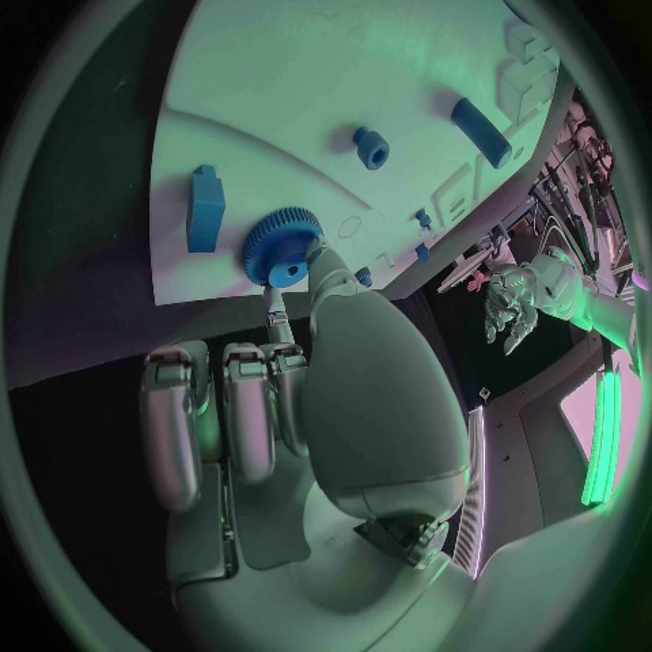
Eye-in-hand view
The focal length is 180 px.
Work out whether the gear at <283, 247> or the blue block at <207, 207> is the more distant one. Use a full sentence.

Given the gear at <283, 247> and the blue block at <207, 207>, the farther one from the lens is the gear.

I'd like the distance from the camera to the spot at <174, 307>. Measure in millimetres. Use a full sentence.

Measured from the camera, the spot at <174, 307> is 120 millimetres away.

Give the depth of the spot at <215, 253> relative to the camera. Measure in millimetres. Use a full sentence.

From the lens, the spot at <215, 253> is about 104 millimetres away.

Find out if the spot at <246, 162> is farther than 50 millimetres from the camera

yes

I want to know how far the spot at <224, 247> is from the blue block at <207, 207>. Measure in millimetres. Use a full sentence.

The distance separating the spot at <224, 247> and the blue block at <207, 207> is roughly 55 millimetres.

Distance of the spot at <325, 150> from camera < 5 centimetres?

no

